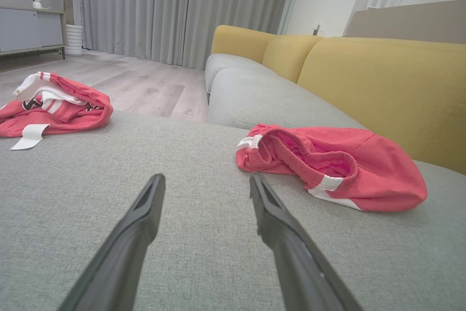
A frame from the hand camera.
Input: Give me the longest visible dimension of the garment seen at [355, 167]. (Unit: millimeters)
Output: 239 mm
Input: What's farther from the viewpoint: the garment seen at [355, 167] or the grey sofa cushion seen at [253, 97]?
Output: The grey sofa cushion
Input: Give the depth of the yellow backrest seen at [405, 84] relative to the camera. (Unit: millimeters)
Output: 710 mm
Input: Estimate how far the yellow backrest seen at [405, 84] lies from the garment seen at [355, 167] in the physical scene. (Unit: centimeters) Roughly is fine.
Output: 74 cm
